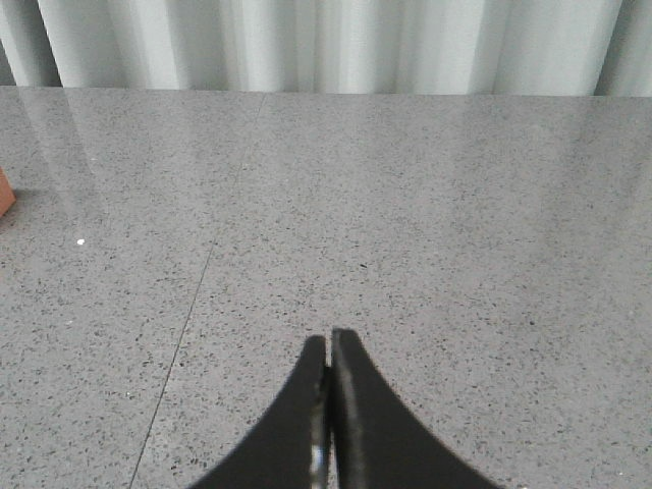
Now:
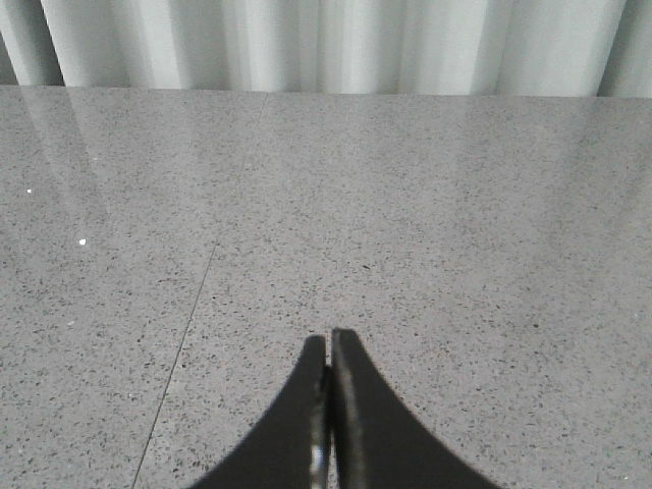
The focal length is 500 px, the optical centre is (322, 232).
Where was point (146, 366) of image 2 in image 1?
[144, 364]
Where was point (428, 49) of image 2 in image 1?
[425, 49]
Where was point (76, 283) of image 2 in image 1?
[75, 283]
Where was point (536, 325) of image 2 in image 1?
[532, 323]
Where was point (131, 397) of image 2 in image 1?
[130, 396]
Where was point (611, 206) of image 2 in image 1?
[607, 204]
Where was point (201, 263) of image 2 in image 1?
[199, 262]
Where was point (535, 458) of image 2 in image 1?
[530, 454]
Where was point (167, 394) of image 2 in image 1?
[165, 393]
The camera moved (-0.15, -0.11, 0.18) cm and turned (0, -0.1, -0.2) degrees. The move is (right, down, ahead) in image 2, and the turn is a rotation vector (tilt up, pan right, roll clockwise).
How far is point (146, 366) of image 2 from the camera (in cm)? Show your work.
In image 1: (144, 364)
Lens distortion: small
Without the rotation = (144, 364) rotated by (0, 0.1, 0.2) degrees = (145, 363)
Disparity in y = 363 - 366 = -3 px, too small to triangulate
Estimated depth ~ 31.6 cm
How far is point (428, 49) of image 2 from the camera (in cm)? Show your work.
In image 1: (425, 49)
Lens distortion: small
Without the rotation = (425, 49) rotated by (0, 0.1, 0.2) degrees = (427, 49)
Disparity in x = 427 - 428 = -1 px, too small to triangulate
Estimated depth ~ 65.6 cm
